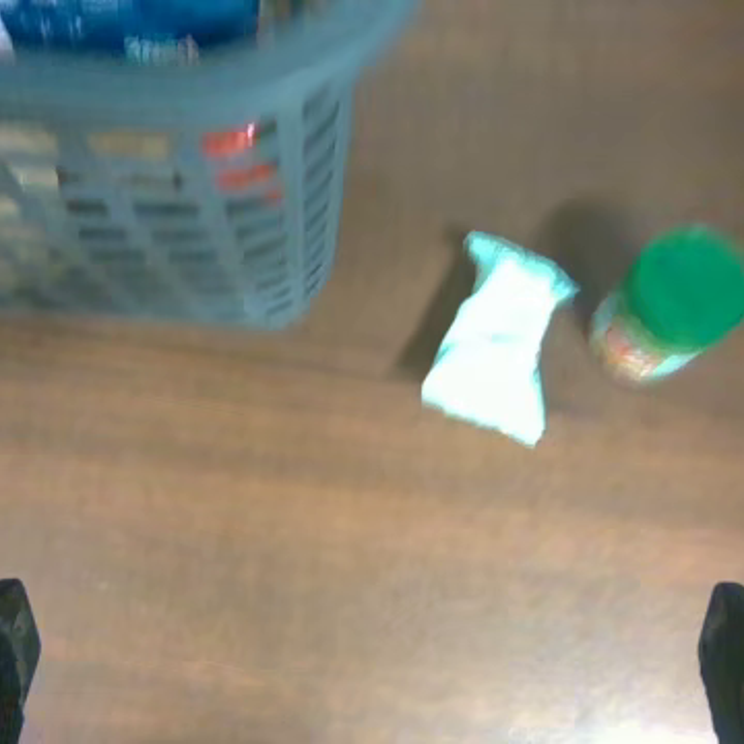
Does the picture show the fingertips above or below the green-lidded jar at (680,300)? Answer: Below
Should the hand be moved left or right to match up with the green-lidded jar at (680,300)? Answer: Right
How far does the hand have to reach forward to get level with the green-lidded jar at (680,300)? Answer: 27.7 centimeters
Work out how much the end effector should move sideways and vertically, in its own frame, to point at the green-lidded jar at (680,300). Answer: Right: 16.7 centimeters; down: 4.5 centimeters
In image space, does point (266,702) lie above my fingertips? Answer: No
